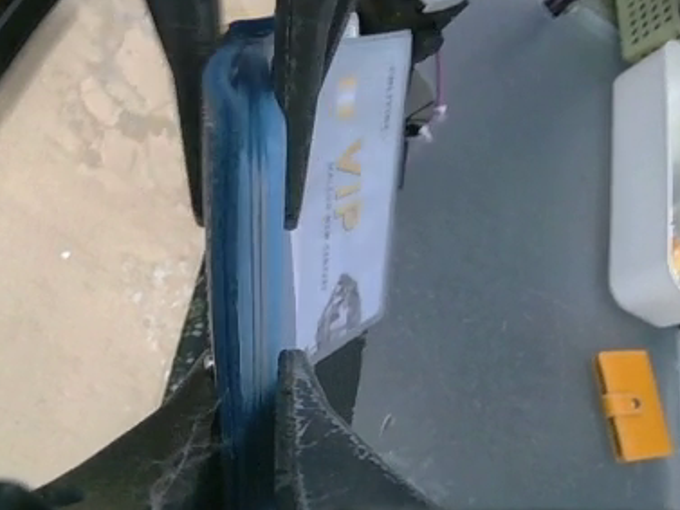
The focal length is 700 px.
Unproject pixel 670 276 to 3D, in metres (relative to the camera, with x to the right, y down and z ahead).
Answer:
(0.323, 0.021, 0.705)

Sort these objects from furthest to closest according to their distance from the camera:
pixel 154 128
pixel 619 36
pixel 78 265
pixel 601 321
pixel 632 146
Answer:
pixel 619 36
pixel 632 146
pixel 601 321
pixel 154 128
pixel 78 265

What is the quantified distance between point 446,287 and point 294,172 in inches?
21.03

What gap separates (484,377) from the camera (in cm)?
64.3

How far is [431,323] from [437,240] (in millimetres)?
83

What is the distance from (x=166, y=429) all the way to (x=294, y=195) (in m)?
0.06

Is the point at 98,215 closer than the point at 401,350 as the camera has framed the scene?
Yes

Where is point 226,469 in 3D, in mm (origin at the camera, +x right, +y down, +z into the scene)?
(-19, 36, 117)

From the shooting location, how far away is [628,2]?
0.94 meters

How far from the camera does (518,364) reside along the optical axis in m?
0.67

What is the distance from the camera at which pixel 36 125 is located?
506 mm

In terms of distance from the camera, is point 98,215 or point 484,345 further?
point 484,345

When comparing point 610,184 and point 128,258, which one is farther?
point 610,184

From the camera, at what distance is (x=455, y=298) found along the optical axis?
0.66 meters

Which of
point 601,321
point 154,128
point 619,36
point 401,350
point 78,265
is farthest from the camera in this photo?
point 619,36

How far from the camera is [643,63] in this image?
2.849 ft

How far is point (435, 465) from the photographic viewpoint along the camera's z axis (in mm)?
585

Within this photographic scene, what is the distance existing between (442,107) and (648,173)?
9.66 inches

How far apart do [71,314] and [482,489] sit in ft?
1.20

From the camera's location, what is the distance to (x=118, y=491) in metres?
0.07

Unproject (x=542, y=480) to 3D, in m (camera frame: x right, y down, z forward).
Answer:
(0.180, 0.201, 0.638)

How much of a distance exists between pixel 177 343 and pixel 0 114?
0.693 feet

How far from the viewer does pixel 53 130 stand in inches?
20.16
